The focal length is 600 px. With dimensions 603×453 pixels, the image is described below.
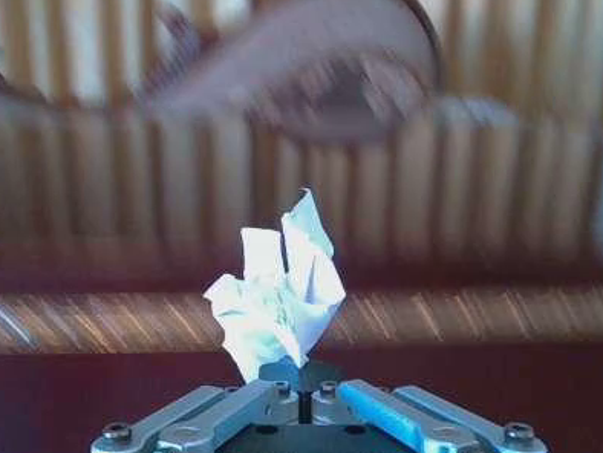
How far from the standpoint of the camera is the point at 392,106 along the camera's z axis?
156.8cm

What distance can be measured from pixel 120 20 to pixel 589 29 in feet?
5.812

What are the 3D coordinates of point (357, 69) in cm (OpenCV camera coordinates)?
(14.4, -41.0, 158.0)

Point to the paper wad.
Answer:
(282, 293)

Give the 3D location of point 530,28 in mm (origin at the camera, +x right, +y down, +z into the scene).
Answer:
(867, -754, 2329)

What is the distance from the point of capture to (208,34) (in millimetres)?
1822

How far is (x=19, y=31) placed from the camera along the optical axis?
2.190 m

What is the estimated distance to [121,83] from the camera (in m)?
2.296

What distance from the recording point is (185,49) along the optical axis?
181.7cm

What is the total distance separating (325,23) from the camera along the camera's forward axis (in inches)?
68.06

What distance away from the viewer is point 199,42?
1.819 metres

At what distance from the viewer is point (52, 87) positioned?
7.497ft
